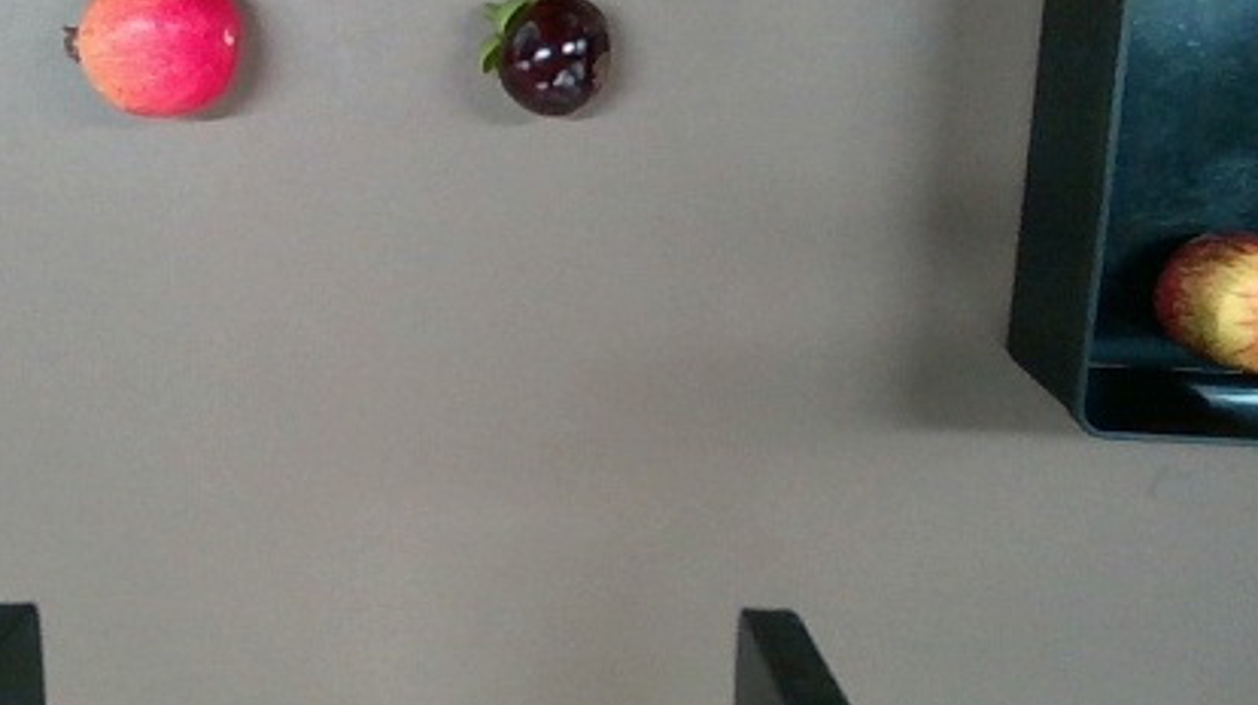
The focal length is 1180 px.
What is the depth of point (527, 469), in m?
0.66
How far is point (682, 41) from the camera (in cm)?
61.8
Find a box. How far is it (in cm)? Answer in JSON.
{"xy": [1213, 98], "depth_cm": 61.0}
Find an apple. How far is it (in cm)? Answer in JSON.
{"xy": [1253, 302], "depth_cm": 55.8}
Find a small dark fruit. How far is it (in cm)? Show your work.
Pixel: (545, 53)
Edge pixels: (484, 53), (609, 53)
Span in the image = 609 − 484 = 125 px
True span ≈ 6.2 cm
Depth = focal length × true span ÷ span in the image = 1180 × 6.2 ÷ 125 = 58.5 cm
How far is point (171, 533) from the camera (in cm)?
67.2
